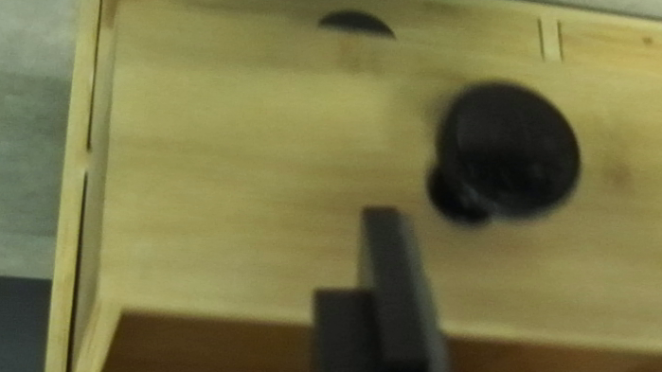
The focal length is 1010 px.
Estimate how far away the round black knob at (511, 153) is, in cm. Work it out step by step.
True size ≈ 3.1 cm
Edge pixels: (438, 153), (579, 153)
Size in pixels = 579 − 438 = 141 px
Distance from the camera = focal length × true size ÷ size in pixels = 1010 × 3.1 ÷ 141 = 22.2 cm
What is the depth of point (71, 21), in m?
0.391
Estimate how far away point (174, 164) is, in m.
0.218
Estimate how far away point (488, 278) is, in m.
0.225
